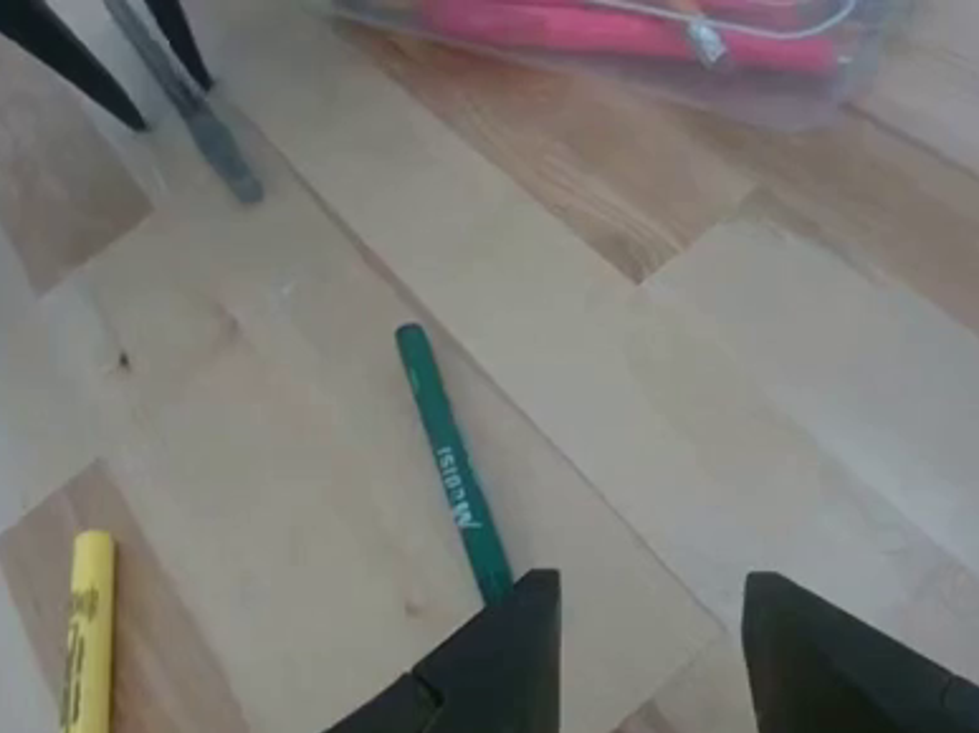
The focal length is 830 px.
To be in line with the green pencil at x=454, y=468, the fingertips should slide 4.1 cm to the left.
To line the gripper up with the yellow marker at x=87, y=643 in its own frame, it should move 12.9 cm to the left and 5.4 cm down.
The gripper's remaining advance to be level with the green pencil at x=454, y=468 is 9.0 cm.
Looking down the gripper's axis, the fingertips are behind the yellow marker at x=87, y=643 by 7.3 cm.
